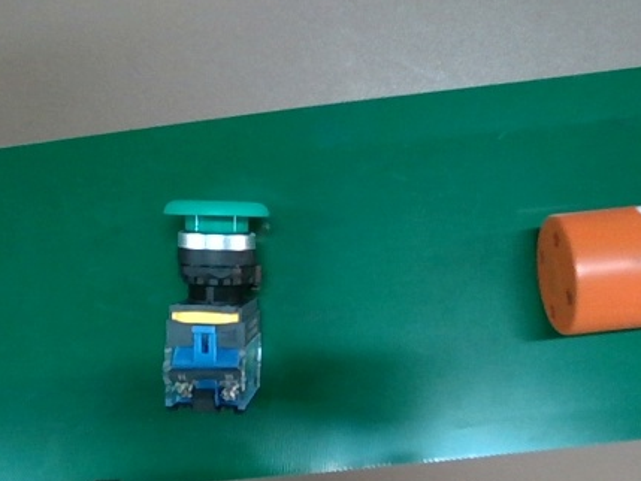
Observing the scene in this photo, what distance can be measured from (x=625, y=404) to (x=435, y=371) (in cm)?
7.8

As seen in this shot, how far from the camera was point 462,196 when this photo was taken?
229mm

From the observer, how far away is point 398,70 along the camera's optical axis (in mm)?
304

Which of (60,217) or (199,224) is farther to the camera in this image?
(60,217)

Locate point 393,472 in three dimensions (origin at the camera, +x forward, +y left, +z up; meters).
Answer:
(0.303, -0.040, -0.126)

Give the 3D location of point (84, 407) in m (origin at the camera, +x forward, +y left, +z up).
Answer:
(0.237, 0.098, -0.069)

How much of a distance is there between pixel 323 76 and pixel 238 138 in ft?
0.30

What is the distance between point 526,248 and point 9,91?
0.901ft

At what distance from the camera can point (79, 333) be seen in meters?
0.24

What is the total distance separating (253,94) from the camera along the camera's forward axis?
0.31m

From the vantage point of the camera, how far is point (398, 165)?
0.756 ft

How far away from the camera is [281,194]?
0.765 ft

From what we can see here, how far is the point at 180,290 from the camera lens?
23.6cm

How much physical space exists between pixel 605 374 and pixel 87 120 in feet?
0.92

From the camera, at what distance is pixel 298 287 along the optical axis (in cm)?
23.3

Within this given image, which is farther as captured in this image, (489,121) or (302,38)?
(302,38)

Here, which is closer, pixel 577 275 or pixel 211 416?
pixel 577 275

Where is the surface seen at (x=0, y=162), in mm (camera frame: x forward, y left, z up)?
(239, 129, 31)

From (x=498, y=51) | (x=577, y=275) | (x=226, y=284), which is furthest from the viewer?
(x=498, y=51)

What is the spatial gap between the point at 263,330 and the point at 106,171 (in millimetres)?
90

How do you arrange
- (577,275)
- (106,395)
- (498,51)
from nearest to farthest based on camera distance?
(577,275) < (106,395) < (498,51)

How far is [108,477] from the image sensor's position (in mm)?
236

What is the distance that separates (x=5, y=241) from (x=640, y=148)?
0.26 metres
